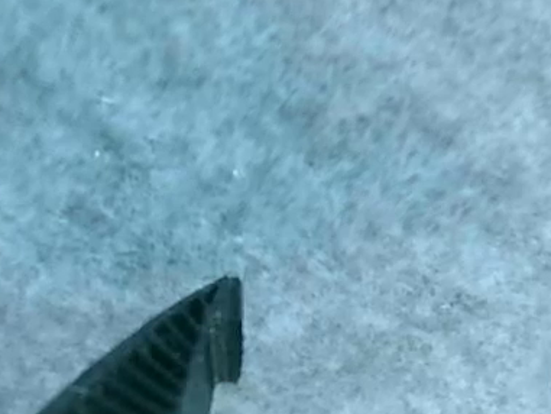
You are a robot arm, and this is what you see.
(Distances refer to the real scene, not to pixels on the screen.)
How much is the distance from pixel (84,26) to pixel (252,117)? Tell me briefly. Measured point to point, pixel (84,26) and pixel (252,117) are 3.6cm apart.
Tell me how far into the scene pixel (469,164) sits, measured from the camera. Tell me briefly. The z-distance from the camera to pixel (469,164) is 13.1cm.
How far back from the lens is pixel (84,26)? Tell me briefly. The distance between the lens and pixel (84,26) is 12.3cm.
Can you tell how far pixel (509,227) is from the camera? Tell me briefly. The distance from the camera to pixel (509,227) is 13.3cm.
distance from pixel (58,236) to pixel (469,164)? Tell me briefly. Measured point to point, pixel (58,236) and pixel (469,164) are 8.2cm apart.
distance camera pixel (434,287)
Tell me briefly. Judging by eye, pixel (434,287) is 13.4cm from the camera.
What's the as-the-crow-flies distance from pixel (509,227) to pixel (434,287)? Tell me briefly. Pixel (509,227) and pixel (434,287) sit about 2.0cm from each other.
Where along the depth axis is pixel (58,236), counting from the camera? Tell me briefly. The range from the camera to pixel (58,236) is 12.8cm.
